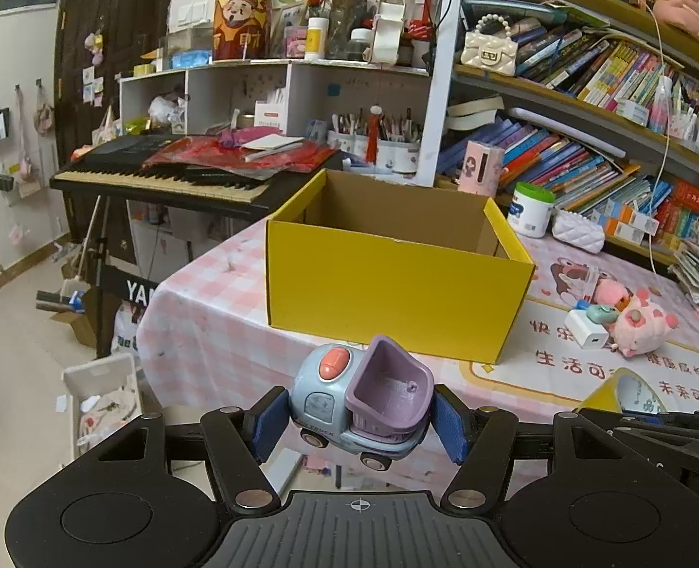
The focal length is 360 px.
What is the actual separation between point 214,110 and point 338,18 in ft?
1.885

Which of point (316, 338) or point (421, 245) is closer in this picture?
point (421, 245)

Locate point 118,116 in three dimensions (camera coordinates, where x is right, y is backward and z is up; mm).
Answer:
(-1182, -1436, 868)

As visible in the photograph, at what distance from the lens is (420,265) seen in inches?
12.32

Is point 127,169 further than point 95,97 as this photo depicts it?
No

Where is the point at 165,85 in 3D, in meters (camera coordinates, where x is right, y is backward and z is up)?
(-0.756, -1.188, 0.820)

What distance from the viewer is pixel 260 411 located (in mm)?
108

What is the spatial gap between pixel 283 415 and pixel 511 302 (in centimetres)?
25.9

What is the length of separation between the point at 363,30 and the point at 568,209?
0.719 m

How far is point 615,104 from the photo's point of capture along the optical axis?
0.634 metres

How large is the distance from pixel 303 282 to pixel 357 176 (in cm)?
22.1

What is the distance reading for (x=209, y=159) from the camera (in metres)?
0.753

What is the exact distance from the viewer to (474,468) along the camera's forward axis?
0.067 metres

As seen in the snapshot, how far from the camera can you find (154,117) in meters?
1.170

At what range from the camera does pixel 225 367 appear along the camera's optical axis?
43.4 cm

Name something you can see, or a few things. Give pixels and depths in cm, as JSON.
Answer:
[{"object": "blue toy truck", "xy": [360, 407], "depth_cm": 11.7}, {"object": "keyboard", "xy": [165, 178], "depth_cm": 78.5}, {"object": "open yellow cardboard box", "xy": [394, 286], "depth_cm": 32.7}]

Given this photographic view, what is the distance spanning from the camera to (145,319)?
449 mm

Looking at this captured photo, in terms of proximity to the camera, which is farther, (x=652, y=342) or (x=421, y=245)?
(x=652, y=342)
